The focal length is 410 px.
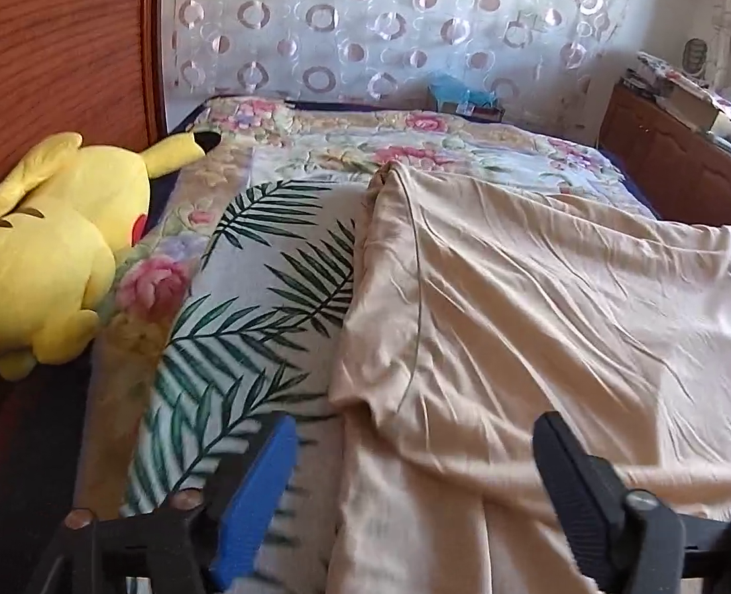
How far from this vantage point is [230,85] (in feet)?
5.729

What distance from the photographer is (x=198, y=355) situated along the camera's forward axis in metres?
0.195

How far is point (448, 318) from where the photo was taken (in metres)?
0.208

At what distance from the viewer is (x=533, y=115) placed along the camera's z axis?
1.875 m

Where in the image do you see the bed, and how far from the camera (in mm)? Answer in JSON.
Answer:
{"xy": [264, 282], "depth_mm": 238}

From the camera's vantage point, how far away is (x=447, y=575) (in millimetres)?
119

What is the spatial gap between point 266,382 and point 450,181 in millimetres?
189

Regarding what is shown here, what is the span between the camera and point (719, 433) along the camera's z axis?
16.7cm

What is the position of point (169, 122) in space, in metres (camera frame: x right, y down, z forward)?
(-1.040, -0.907, 1.822)

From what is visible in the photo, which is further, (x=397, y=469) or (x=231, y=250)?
(x=231, y=250)

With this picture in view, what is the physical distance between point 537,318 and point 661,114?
1.982m

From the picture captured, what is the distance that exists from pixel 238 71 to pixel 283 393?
1987 millimetres

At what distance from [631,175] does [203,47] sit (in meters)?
2.208

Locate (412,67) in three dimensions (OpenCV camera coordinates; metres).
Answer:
(0.198, -1.112, 1.749)

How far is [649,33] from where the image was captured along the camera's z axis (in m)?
1.482

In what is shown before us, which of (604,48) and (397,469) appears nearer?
(397,469)

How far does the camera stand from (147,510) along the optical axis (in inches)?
5.23

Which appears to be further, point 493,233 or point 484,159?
point 484,159
